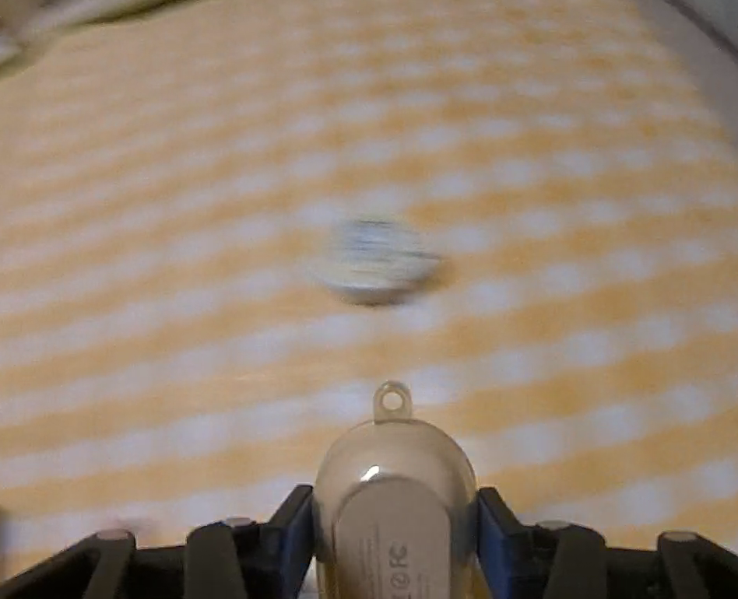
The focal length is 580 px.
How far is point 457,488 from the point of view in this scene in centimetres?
11.6

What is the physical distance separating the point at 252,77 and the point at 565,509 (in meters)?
0.35

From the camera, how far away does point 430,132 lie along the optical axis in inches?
13.34

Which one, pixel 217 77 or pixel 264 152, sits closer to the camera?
pixel 264 152

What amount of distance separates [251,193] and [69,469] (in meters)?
0.19

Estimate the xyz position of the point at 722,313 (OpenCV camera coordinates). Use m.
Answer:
(0.173, 0.004, 0.247)

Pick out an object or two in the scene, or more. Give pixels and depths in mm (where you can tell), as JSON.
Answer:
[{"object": "round white tin", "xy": [377, 264], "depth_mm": 277}, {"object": "clear-cased white earbud case", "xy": [396, 556]}]

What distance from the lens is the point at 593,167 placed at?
0.31 metres

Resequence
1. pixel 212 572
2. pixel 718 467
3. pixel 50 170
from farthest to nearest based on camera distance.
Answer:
pixel 50 170 > pixel 718 467 > pixel 212 572

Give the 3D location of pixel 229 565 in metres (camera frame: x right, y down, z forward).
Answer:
(-0.022, 0.039, 0.079)

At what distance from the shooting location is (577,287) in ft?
0.88

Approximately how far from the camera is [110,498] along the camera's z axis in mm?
249

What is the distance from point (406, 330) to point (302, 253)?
74 millimetres

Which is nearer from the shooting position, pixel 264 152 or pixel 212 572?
pixel 212 572

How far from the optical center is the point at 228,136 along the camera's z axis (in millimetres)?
368

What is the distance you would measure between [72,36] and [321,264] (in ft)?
1.35

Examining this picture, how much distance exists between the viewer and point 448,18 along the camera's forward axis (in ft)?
1.33

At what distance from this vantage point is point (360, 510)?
0.11 metres
